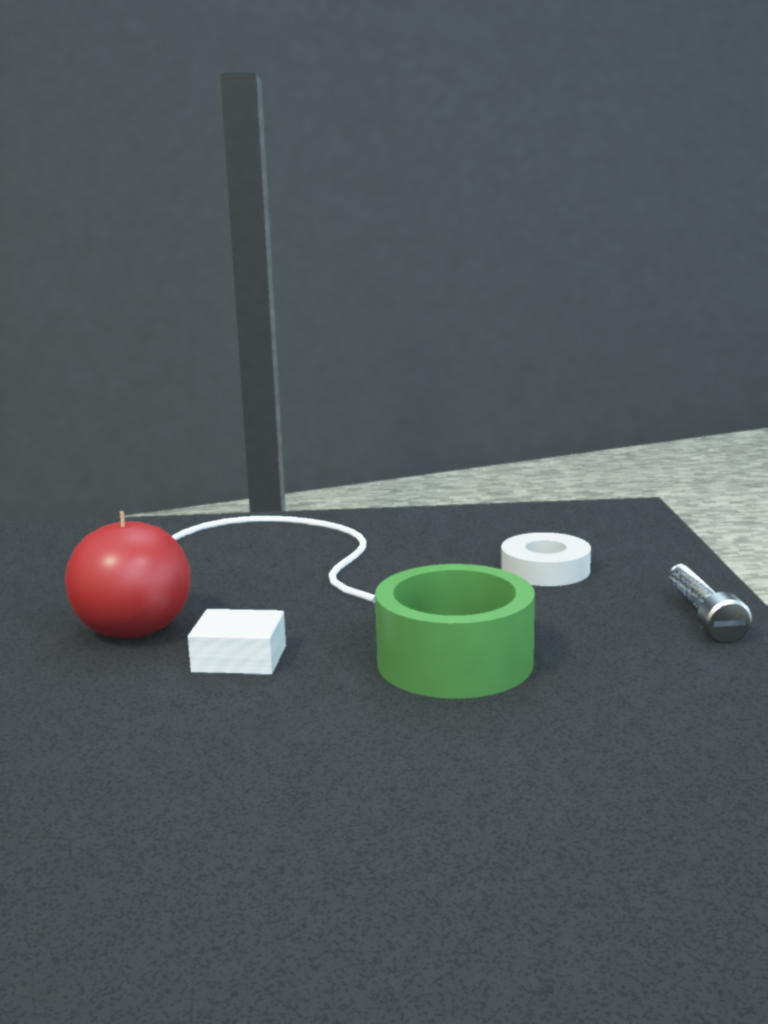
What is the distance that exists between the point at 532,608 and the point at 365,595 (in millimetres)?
166

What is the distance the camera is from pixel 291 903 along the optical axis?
457 millimetres

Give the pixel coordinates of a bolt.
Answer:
(713, 607)

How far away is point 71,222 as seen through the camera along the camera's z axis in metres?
3.133

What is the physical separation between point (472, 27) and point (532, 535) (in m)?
3.024

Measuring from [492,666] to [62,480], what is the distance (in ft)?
9.524

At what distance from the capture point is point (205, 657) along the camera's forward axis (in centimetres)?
66.8

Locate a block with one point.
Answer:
(237,641)

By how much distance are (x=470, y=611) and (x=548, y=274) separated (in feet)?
10.627

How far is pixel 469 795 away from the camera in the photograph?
0.532m

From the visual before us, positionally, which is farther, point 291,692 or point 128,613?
point 128,613

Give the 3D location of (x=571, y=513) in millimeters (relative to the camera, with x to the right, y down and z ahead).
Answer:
(169, 1, 964)

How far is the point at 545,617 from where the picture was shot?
74.1 cm

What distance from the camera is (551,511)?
971 mm

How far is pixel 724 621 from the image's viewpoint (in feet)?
2.277

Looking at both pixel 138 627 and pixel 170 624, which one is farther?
pixel 170 624

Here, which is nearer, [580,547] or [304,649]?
[304,649]

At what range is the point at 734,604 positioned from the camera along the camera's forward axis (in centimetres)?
68.3

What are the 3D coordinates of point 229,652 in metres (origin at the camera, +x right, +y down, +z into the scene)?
(-0.096, 0.087, 0.665)
